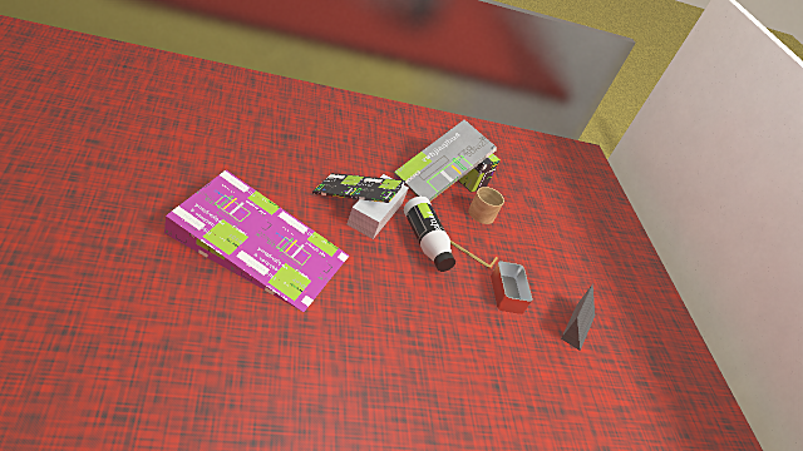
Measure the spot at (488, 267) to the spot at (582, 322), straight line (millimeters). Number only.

163

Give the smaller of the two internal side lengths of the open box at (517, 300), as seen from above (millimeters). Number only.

40

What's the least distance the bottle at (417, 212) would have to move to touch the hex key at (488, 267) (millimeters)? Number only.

19

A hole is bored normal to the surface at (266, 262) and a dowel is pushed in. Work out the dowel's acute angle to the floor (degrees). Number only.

81

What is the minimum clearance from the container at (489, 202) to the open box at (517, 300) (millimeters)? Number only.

116

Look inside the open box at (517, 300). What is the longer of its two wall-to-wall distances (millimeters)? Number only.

71

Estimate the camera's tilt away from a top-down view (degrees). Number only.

50

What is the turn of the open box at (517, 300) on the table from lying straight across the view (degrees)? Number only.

87

